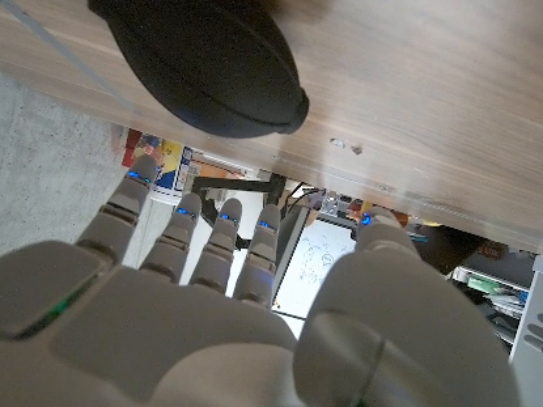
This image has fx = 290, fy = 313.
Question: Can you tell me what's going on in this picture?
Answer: A grey robot hand with small blue lights on its fingers reaches toward a wooden surface with a black, rounded object on it, with a whiteboard and clutter in the background.

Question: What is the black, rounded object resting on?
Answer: It is on the wooden table.

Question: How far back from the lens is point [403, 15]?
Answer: I'd say 10.9cm.

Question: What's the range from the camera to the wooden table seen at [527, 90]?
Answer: 13.3cm, roughly.

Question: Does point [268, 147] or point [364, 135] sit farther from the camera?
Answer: Probably point [268, 147].

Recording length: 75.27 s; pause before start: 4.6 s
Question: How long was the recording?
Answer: The recording was 75.27 s long.

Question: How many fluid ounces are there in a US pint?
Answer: There are 16 US fluid ounces in a US pint.

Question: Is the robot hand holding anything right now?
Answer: No, it looks empty.

